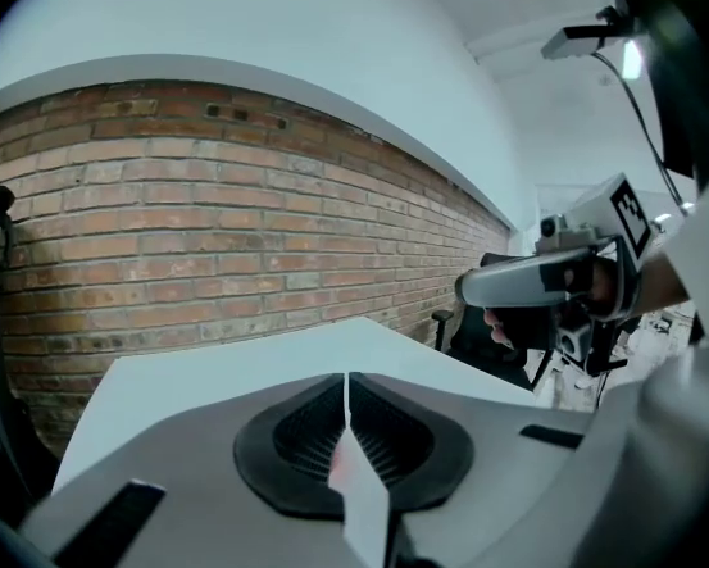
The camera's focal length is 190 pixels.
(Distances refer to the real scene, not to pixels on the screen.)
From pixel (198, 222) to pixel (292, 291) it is 0.32 m.
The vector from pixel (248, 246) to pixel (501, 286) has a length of 0.53 m.
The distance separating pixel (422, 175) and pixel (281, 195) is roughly 0.71 m.
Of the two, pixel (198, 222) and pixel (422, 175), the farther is pixel (422, 175).
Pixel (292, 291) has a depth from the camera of 0.57 m.
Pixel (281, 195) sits 0.49 m from the camera.
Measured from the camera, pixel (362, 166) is 0.64 m away.
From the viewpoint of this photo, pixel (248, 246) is 0.47 m away.
